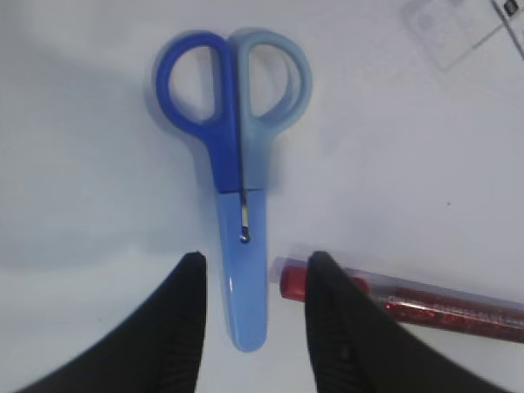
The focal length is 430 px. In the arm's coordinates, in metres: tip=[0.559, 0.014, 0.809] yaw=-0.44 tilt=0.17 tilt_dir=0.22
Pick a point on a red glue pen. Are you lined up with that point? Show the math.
Red glue pen: pixel (415, 303)
Going straight down, the gripper lands at: (242, 226)
Error right in the picture: about 0.069 m
Error up in the picture: about -0.035 m
Picture right, in the arm's axes = (cos(yaw), sin(yaw)) = (cos(-0.44), sin(-0.44)) = (0.905, -0.426)
Picture up, in the arm's axes = (-sin(yaw), cos(yaw)) = (0.426, 0.905)
Move = error right * picture right + error up * picture up = 0.069 * (0.905, -0.426) + (-0.035) * (0.426, 0.905) = (0.048, -0.061) m
Target = tip + move = (0.559, 0.014) + (0.048, -0.061) = (0.607, -0.047) m
Length of the move = sqrt(0.048^2 + (-0.061)^2) = 0.078 m
Lined up (within 0.02 m)? 0.078 >= 0.02, so no
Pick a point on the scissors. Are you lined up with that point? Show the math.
Scissors: pixel (237, 137)
Going straight down, the gripper lands at: (242, 226)
Error right in the picture: about -0.002 m
Error up in the picture: about 0.033 m
Picture right, in the arm's axes = (cos(yaw), sin(yaw)) = (cos(-0.44), sin(-0.44)) = (0.905, -0.426)
Picture up, in the arm's axes = (-sin(yaw), cos(yaw)) = (0.426, 0.905)
Move = error right * picture right + error up * picture up = -0.002 * (0.905, -0.426) + 0.033 * (0.426, 0.905) = (0.012, 0.031) m
Target = tip + move = (0.559, 0.014) + (0.012, 0.031) = (0.571, 0.045) m
Length of the move = sqrt(0.012^2 + 0.031^2) = 0.033 m
Lined up (within 0.02 m)? 0.033 >= 0.02, so no
